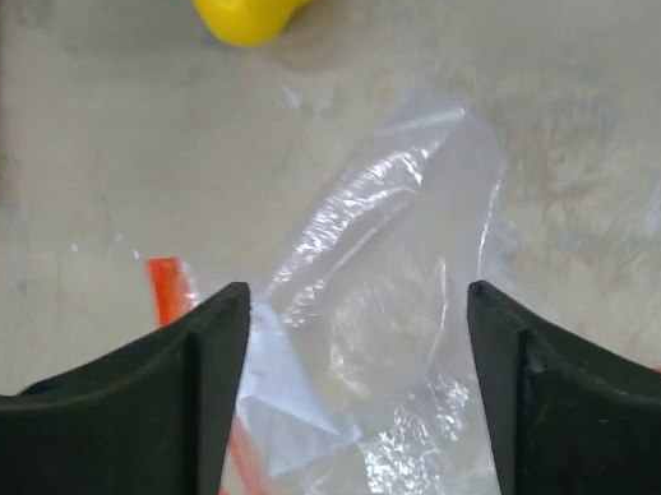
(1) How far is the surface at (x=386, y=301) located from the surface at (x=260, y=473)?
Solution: About 0.175 meters, straight-line.
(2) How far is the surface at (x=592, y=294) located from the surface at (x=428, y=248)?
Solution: About 0.094 meters, straight-line.
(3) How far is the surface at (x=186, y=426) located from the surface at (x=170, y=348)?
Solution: About 0.015 meters, straight-line.
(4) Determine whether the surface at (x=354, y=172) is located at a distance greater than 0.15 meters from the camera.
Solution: Yes.
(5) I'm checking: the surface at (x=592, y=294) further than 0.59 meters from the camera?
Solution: No.
